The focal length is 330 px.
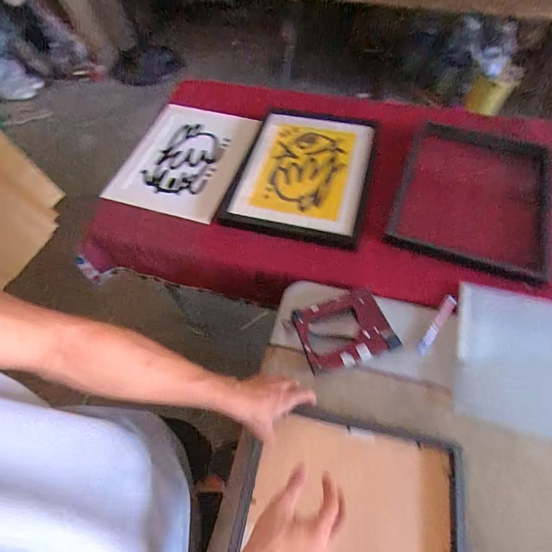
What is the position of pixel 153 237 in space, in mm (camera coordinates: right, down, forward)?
(-290, -92, 789)

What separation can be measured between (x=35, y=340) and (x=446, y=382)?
0.587 metres

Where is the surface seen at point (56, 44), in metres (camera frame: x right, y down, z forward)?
(-1.400, -1.482, 2.128)

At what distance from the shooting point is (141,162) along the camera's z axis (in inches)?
34.18

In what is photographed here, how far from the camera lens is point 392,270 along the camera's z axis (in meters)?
0.705

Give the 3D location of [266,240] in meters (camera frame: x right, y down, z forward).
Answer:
(-0.022, -0.079, 0.742)

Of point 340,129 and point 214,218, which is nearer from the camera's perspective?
point 214,218

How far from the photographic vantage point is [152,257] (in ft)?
2.612

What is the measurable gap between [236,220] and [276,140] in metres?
0.257

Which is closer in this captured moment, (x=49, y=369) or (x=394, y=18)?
(x=49, y=369)

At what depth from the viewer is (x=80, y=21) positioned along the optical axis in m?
2.080

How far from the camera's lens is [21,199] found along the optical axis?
5.453 feet

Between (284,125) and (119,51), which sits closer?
(284,125)

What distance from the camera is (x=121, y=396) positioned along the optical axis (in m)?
0.381

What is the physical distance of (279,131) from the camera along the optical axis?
853 mm

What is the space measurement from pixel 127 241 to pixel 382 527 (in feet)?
2.474

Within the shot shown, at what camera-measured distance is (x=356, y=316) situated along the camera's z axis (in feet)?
2.009

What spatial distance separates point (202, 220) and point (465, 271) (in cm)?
56.8

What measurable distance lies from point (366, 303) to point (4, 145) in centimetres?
184.6

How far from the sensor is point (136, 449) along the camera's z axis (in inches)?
15.12

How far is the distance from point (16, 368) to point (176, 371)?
0.531ft

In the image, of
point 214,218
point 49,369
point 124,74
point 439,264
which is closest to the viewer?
point 49,369

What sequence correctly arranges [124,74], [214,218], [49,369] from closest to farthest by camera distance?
[49,369] → [214,218] → [124,74]
